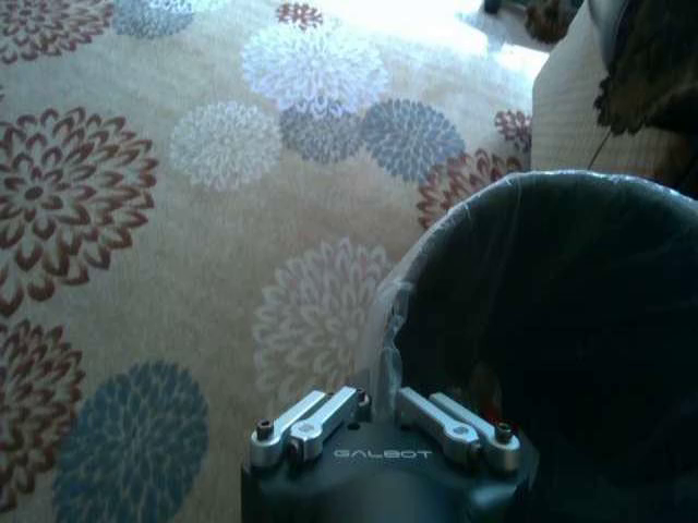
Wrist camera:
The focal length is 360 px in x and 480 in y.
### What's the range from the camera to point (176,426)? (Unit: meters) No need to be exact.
0.63 m or so.

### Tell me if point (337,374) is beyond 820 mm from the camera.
no

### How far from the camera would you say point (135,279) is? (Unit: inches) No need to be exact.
Roughly 29 in from the viewpoint.

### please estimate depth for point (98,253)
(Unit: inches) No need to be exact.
The camera is 28 in from point (98,253).

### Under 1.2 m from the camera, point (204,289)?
yes

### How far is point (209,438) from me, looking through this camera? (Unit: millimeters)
Maybe 629 mm.

